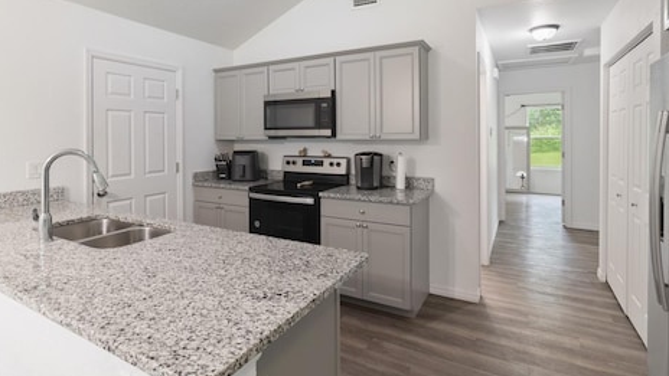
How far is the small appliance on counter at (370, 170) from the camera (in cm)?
320.1
